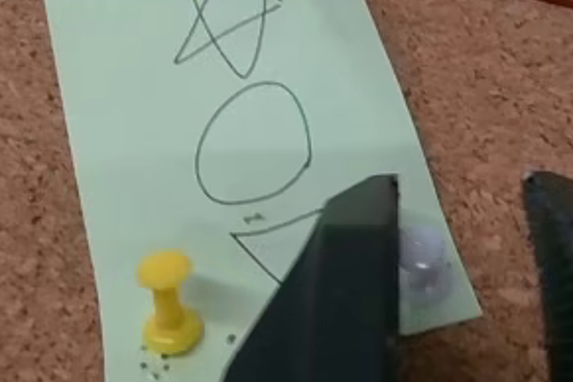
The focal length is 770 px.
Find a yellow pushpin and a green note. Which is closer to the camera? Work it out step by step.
Yellow pushpin: pixel (172, 331), depth: about 10.1 cm
Green note: pixel (229, 85), depth: about 12.5 cm
Compare the depths: 10.1 < 12.5
Closer: yellow pushpin
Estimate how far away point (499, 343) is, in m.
0.105
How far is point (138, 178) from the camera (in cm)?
11.8
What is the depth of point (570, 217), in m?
0.085
